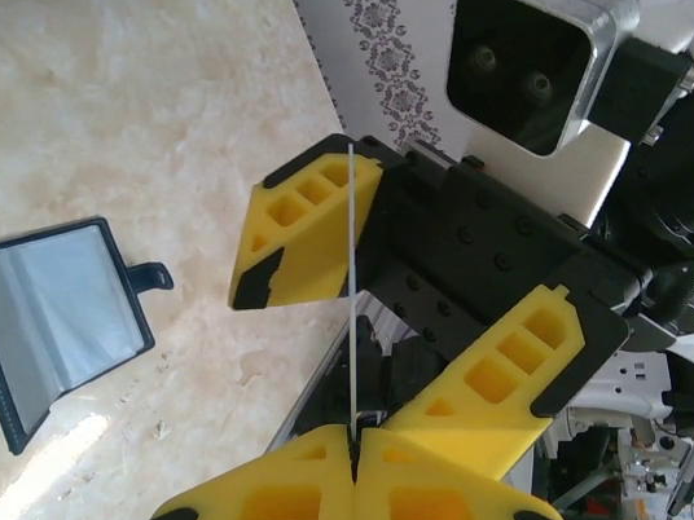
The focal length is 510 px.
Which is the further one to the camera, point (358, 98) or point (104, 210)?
point (358, 98)

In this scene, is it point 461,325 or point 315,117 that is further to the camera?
point 315,117

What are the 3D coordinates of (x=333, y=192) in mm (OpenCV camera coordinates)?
(-4, -22, 163)

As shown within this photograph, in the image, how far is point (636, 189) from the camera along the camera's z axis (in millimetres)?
202

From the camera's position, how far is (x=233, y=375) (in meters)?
0.46

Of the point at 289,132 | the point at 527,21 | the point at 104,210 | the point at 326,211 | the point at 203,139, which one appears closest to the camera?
the point at 527,21

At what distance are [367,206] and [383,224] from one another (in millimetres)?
20

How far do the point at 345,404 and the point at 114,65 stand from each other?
41.3 centimetres

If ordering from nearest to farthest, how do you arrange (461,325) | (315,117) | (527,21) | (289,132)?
(527,21), (461,325), (289,132), (315,117)

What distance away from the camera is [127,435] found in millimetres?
362

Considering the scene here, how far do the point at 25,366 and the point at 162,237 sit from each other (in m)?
0.15

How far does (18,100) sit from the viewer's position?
1.093ft

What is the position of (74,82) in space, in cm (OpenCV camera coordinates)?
(-19.7, -12.9, 36.9)

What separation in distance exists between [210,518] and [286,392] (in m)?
0.47

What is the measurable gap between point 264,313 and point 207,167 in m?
0.15

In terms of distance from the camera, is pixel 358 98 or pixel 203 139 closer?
pixel 203 139

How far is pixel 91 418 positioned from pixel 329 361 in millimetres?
298

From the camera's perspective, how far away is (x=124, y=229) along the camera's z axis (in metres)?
0.39

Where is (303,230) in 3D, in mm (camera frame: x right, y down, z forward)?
(-13, -9, 154)

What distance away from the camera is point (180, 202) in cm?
43.8

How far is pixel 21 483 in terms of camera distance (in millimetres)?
299

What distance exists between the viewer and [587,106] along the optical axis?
0.14 meters

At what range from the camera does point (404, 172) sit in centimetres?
18.4
